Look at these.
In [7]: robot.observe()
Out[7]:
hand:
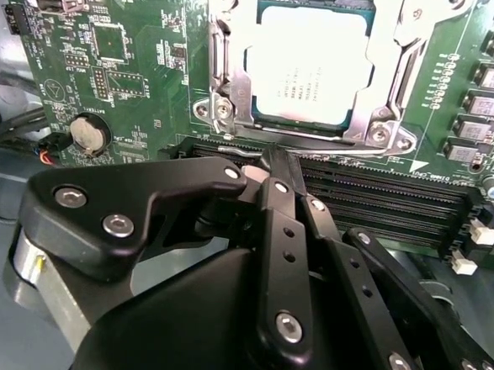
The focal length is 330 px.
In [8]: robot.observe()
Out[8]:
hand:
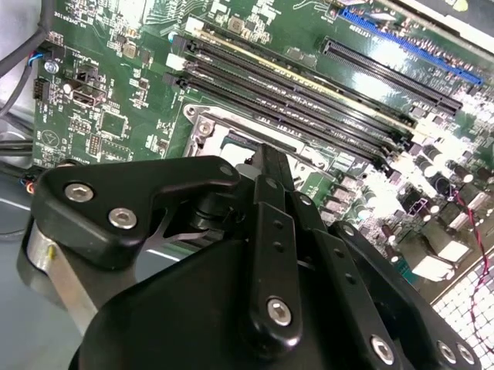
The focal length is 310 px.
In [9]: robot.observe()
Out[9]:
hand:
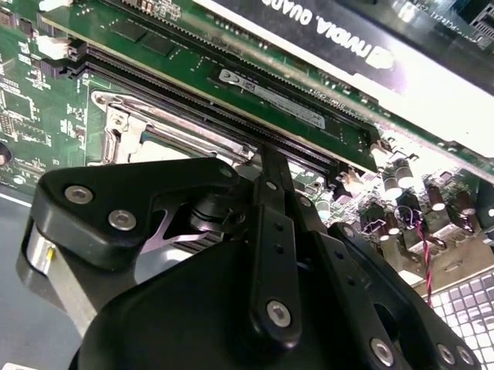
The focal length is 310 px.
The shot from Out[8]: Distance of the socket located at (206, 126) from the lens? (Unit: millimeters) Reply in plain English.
Depth: 196 millimeters.

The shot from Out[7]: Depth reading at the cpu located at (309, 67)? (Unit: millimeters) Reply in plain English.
I'd estimate 132 millimeters.

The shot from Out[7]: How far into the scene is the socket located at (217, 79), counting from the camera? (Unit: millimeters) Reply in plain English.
147 millimeters from the camera.

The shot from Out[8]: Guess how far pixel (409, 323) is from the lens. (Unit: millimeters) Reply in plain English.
That's 90 millimeters.

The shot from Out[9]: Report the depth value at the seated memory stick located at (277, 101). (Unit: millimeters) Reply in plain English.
Approximately 126 millimeters.

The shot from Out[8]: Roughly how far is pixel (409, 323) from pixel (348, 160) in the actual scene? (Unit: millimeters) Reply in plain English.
About 135 millimeters, straight-line.

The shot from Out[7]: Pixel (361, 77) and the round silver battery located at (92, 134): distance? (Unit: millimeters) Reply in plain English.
It comes to 141 millimeters.

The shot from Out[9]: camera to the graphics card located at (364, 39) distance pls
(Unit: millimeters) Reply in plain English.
It's about 55 millimeters away.

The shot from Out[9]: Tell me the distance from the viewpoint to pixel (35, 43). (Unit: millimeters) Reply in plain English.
It's about 143 millimeters away.

